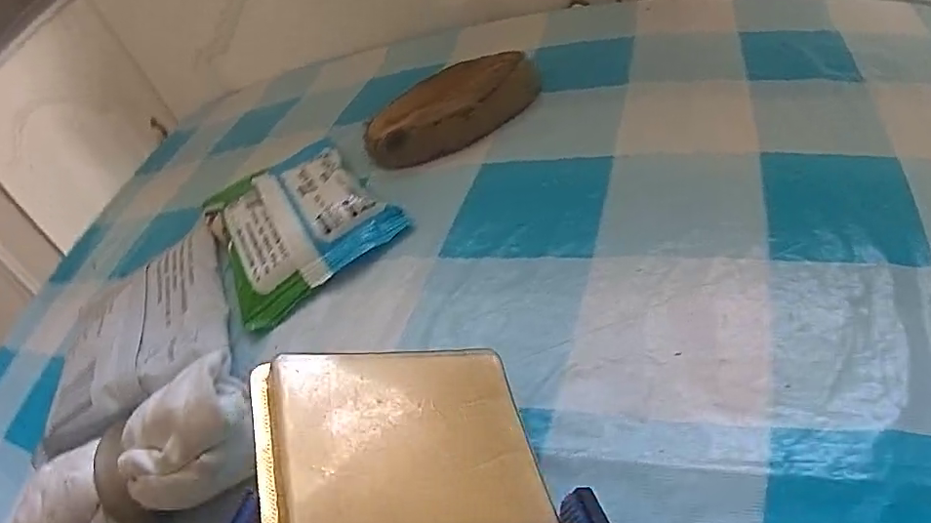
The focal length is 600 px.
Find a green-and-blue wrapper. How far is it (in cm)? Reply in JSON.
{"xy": [309, 227], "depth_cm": 22.9}
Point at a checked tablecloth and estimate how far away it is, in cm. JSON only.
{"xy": [856, 330], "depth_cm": 12.9}
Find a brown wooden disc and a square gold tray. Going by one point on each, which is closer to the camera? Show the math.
Brown wooden disc: pixel (451, 110), depth: about 24.6 cm
Square gold tray: pixel (407, 462), depth: about 11.9 cm
Compare the depths: 11.9 < 24.6
Closer to the camera: square gold tray
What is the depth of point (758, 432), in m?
0.125
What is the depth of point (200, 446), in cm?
15.2
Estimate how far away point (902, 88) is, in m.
0.173
